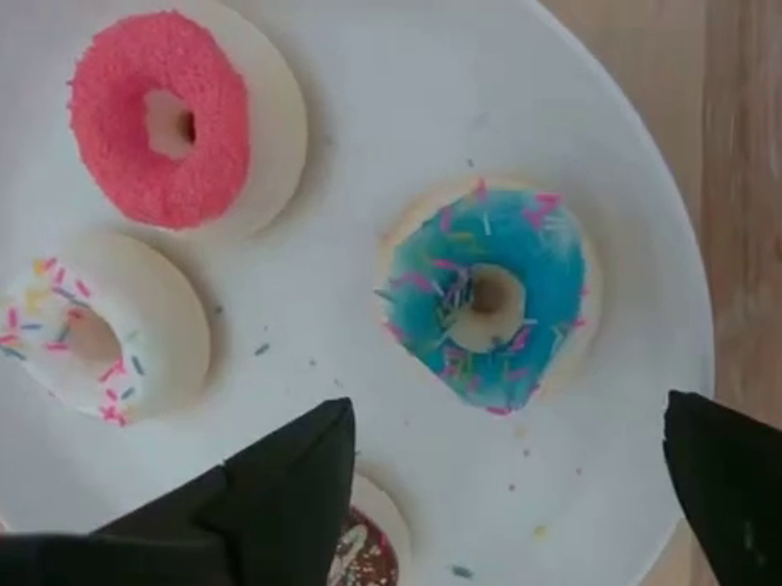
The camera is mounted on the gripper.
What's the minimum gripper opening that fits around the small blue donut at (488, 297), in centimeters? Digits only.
4.3
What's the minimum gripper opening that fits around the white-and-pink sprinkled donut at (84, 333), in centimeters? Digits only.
4.9
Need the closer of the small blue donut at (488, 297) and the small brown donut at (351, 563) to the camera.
small blue donut
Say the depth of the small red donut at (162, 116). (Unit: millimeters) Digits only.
117
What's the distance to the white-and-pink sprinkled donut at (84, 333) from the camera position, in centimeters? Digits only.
14.0
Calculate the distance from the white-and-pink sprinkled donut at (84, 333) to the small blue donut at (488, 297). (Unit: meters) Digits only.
0.105
